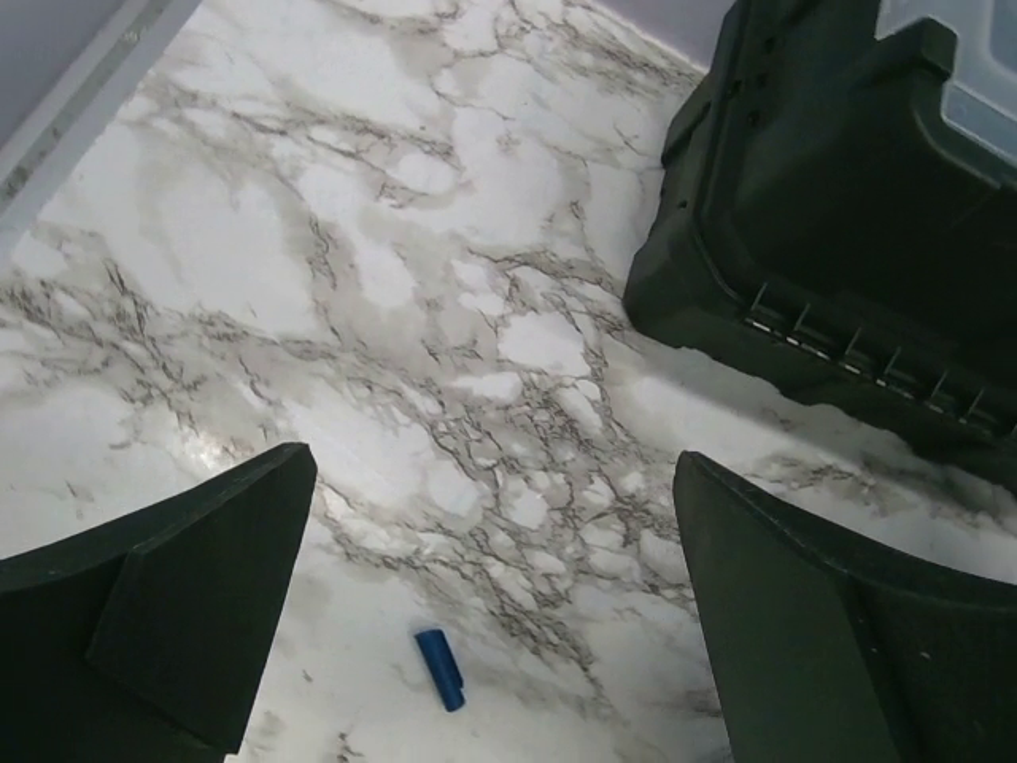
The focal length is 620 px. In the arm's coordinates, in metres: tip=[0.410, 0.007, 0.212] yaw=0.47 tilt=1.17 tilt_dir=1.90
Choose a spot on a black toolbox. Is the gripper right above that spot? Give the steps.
Black toolbox: pixel (831, 247)
Spot straight below the gripper: (384, 518)
Gap right in the picture ≈ 0.158 m
Gap up in the picture ≈ 0.104 m
Picture right, in the arm's axes = (cos(yaw), sin(yaw)) = (cos(0.47), sin(0.47)) = (0.892, 0.453)
Picture up, in the arm's axes = (-sin(yaw), cos(yaw)) = (-0.453, 0.892)
Move = gap right * picture right + gap up * picture up = 0.158 * (0.892, 0.453) + 0.104 * (-0.453, 0.892) = (0.094, 0.164) m
Target = tip + move = (0.410, 0.007) + (0.094, 0.164) = (0.504, 0.171) m
Length of the move = sqrt(0.094^2 + 0.164^2) = 0.189 m
Lined up (within 0.02 m)? 0.189 >= 0.02, so no
